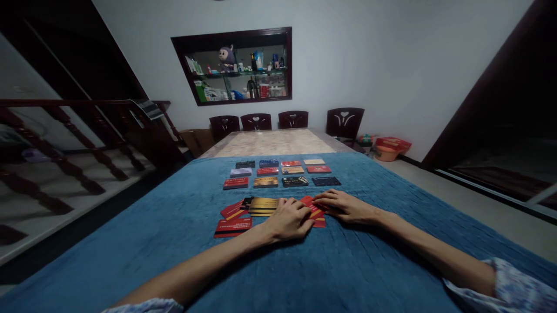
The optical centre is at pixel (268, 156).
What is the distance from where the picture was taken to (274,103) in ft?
6.060

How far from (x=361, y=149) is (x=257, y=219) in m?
1.762

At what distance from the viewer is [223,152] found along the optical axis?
89.6cm

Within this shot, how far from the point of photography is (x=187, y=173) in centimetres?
63.8

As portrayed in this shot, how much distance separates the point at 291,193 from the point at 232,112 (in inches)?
76.65

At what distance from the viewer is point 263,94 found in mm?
1838

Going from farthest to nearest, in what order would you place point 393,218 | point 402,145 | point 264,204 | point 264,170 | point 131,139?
point 402,145 → point 131,139 → point 264,170 → point 264,204 → point 393,218

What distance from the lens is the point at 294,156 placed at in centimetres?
73.6

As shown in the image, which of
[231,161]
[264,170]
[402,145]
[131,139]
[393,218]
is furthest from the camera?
[402,145]

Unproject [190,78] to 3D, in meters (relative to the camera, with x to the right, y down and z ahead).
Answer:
(-0.964, -1.285, 1.686)

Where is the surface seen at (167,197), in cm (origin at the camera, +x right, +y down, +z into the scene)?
(-35.0, 18.7, 47.3)

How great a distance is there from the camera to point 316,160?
65.4cm

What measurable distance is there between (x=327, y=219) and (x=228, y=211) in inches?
10.21

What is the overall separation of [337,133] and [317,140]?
1.067m

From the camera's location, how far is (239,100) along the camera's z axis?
190.5cm

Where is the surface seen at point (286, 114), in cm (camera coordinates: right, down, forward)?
(24.9, -76.8, 188.6)

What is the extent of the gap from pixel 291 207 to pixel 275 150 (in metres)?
0.576

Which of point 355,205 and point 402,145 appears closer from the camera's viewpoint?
point 355,205

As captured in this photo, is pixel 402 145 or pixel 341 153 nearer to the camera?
pixel 341 153

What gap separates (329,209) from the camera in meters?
0.363

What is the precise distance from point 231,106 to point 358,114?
169.2 cm

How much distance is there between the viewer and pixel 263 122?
1889 mm
